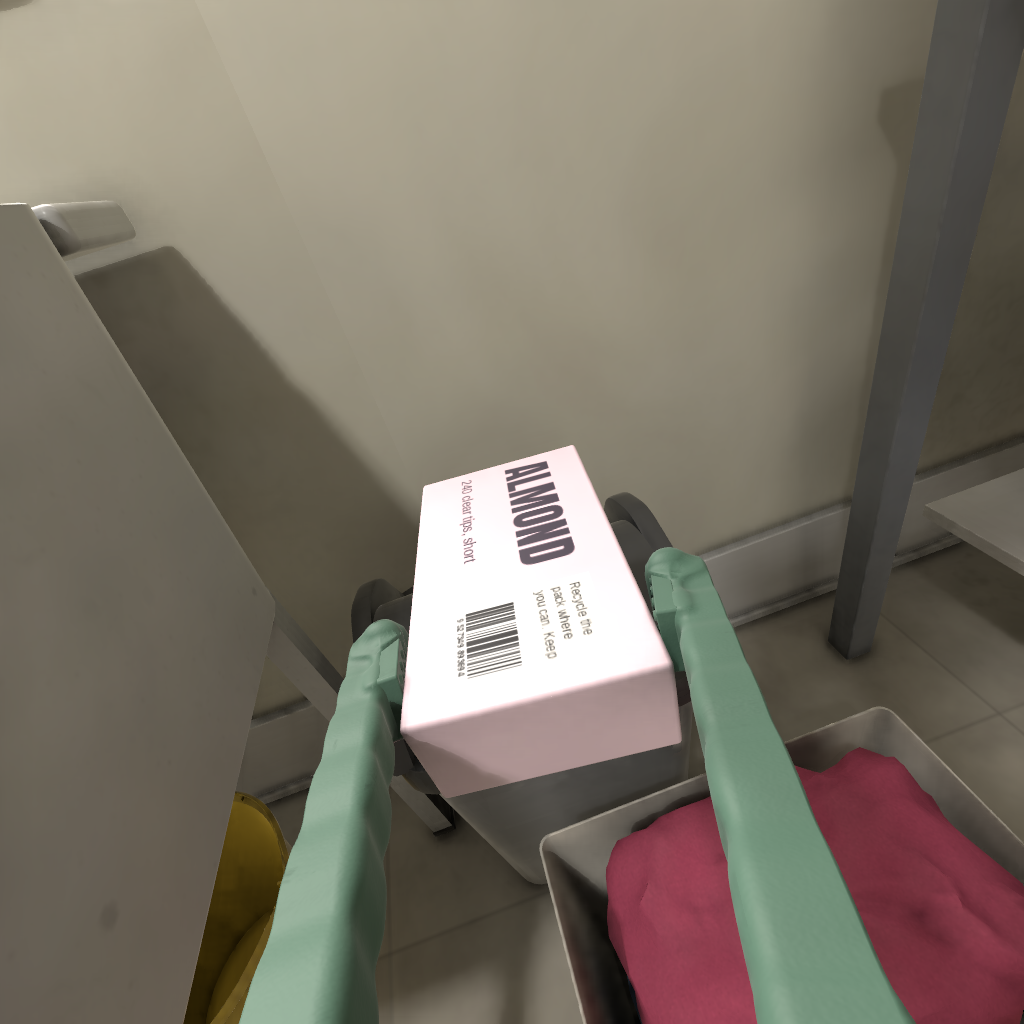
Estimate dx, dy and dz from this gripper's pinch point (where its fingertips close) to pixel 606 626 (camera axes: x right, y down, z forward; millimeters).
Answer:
(19, -6, -36)

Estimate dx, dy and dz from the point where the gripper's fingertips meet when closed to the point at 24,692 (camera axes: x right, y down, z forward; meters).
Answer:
(-0.213, 0.041, 0.044)

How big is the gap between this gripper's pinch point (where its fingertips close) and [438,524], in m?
0.05

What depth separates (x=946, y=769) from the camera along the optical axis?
434 mm

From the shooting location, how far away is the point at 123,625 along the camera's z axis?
0.28 meters

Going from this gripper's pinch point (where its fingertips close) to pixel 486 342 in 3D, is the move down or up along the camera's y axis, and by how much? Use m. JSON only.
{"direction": "up", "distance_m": 0.233}

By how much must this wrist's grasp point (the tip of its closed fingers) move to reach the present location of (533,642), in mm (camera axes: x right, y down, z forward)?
(0, -1, -34)

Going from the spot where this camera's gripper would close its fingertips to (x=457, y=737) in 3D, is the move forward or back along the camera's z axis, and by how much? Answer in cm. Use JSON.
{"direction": "back", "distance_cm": 4.3}

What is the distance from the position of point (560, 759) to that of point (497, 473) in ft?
0.38

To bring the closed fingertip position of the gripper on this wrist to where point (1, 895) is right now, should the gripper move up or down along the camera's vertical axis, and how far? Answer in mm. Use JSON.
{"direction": "down", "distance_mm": 103}

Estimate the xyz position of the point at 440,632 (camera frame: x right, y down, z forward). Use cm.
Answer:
(-2.1, 3.5, 14.7)

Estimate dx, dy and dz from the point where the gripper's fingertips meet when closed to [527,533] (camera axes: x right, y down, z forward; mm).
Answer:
(-1, -29, 6)

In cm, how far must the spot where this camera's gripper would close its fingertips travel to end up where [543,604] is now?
2.6

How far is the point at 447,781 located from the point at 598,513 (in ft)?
0.31

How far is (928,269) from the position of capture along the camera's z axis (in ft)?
1.59

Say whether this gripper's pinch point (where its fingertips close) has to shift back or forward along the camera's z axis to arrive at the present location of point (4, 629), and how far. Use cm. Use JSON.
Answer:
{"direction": "forward", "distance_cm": 4.4}

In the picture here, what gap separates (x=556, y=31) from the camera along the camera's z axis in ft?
1.48

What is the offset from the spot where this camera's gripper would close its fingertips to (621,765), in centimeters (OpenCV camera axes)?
(11.1, 23.4, 36.6)

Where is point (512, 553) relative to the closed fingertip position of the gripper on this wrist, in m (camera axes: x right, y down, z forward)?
(-0.006, -0.022, -0.001)

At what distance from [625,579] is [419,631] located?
0.205ft
